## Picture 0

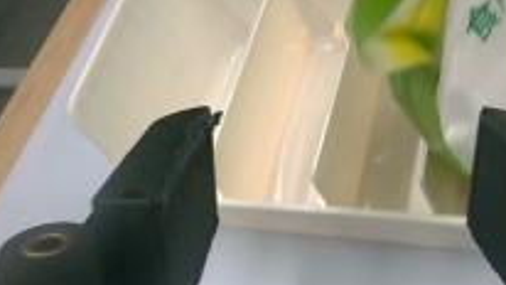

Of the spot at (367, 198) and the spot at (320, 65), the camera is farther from the spot at (320, 65).
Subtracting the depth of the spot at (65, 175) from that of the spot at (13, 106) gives 4.0 in.
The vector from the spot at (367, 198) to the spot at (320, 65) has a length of 3.9 in.
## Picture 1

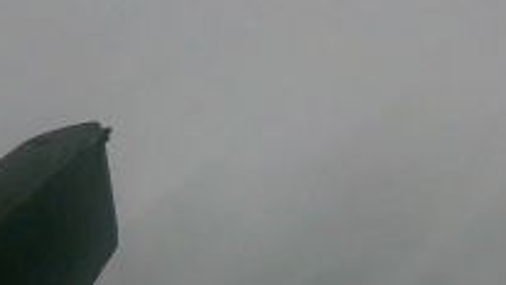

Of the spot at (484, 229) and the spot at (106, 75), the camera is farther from the spot at (106, 75).
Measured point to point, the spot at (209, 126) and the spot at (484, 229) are 3.5 in apart.
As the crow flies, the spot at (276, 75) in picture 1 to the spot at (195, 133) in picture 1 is 1.4 in.
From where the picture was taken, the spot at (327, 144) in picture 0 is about 10.2 in away.
